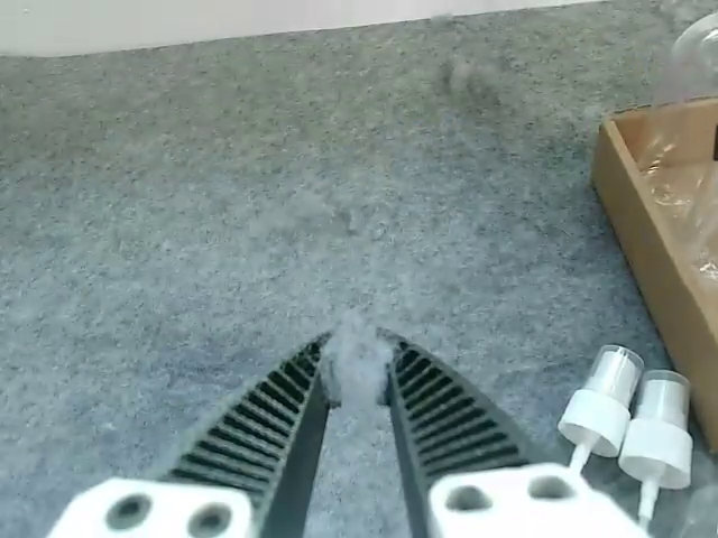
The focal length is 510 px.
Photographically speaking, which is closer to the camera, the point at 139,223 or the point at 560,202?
the point at 560,202

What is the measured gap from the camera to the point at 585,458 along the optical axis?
200 mm

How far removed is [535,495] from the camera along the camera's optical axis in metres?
0.077

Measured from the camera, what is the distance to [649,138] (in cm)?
25.5

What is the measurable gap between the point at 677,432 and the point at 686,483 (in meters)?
0.020

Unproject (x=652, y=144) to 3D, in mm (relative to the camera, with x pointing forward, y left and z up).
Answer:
(258, -149, 63)

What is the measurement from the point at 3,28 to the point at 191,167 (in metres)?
0.260

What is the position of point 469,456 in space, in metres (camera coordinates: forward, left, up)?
(0.087, -0.019, -0.032)

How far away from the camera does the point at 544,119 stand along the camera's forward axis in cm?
31.0

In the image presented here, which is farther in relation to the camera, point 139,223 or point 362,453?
point 139,223

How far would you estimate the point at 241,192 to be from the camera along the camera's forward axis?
0.321m

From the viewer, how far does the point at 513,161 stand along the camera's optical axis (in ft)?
0.972

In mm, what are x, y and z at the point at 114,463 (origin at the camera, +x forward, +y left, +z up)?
(240, 115, -92)

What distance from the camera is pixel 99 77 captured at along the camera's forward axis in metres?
0.422

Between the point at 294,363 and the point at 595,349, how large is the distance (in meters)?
0.165

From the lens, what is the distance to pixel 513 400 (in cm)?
22.3

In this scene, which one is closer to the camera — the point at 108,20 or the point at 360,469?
the point at 360,469

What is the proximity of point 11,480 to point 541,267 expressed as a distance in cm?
27.9

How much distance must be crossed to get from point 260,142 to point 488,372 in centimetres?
21.4

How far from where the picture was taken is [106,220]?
32.8cm

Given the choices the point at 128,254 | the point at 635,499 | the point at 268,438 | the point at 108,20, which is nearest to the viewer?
the point at 268,438

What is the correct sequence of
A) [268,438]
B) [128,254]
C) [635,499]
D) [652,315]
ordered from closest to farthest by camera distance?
[268,438], [635,499], [652,315], [128,254]

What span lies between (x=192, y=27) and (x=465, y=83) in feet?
0.773
